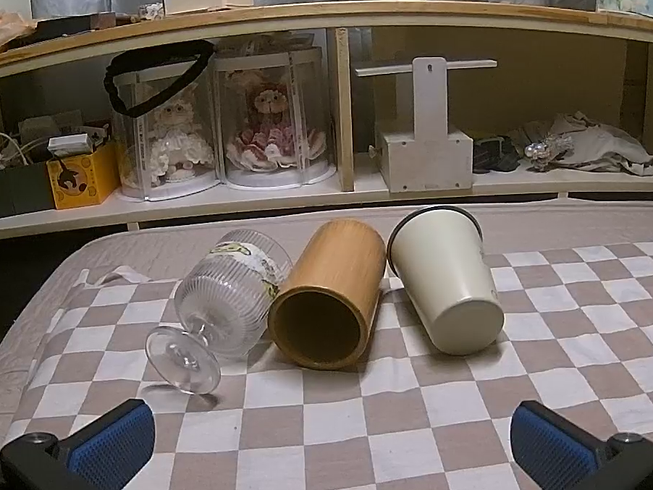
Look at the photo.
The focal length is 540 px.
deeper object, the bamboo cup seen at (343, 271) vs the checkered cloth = bamboo cup
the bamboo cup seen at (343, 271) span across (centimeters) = 6
